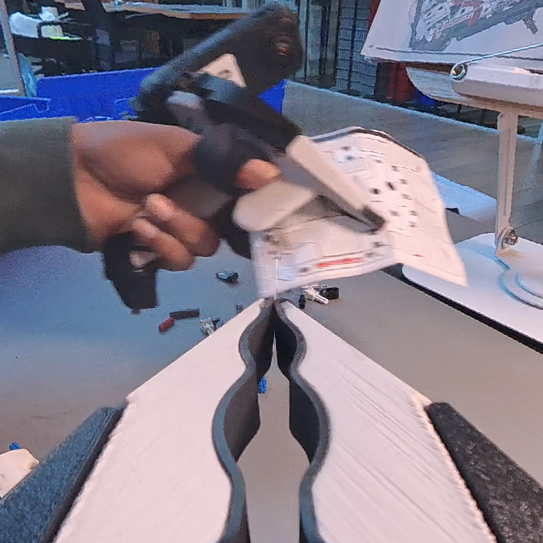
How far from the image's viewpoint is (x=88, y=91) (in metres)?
0.829

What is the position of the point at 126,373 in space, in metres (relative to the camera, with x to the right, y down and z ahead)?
(-0.098, 0.072, 0.347)

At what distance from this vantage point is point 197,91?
12.94 inches

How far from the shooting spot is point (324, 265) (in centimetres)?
28.6

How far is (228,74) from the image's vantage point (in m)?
0.375

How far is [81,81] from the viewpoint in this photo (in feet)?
2.692

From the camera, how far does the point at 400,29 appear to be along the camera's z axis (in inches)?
18.63

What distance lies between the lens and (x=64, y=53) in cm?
262.6

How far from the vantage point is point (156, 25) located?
3630 mm

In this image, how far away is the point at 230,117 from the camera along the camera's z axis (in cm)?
31.1
